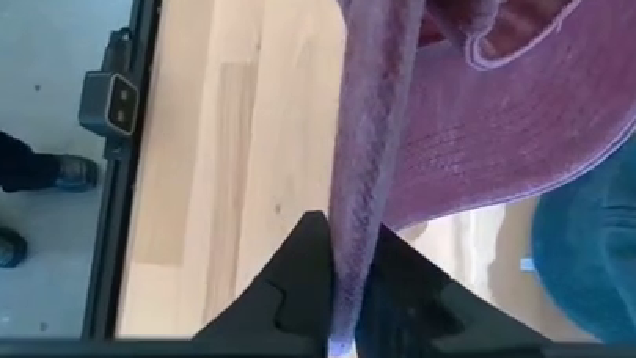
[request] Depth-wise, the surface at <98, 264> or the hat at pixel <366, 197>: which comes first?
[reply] the hat at pixel <366, 197>
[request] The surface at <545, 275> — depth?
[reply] 399 millimetres
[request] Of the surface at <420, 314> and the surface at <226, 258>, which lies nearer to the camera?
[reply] the surface at <420, 314>
